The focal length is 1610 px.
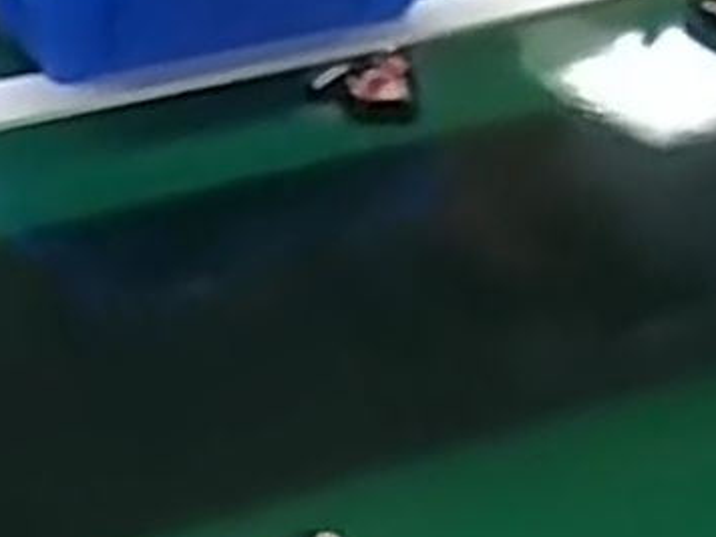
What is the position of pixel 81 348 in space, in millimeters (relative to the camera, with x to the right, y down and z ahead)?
(-158, 47, 919)

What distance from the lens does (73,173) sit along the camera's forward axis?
86.4 centimetres

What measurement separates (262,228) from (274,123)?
0.207 feet

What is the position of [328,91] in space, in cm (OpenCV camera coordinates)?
(-1.5, -8.8, 81.3)

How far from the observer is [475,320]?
1.41 m

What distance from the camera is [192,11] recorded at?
0.81 metres

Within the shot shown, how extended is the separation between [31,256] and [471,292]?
0.58 metres

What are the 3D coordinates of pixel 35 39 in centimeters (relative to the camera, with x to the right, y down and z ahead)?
(-16.1, -11.6, 79.8)

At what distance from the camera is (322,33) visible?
0.86m

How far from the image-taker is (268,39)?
33.42 inches

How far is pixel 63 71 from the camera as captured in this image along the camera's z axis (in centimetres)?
80.2

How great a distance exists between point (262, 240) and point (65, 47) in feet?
0.49

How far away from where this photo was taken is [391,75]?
31.89 inches

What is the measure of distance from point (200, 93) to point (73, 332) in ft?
0.58

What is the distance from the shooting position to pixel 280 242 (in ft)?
2.83

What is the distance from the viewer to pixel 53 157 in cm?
85.8

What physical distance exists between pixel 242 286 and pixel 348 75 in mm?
133
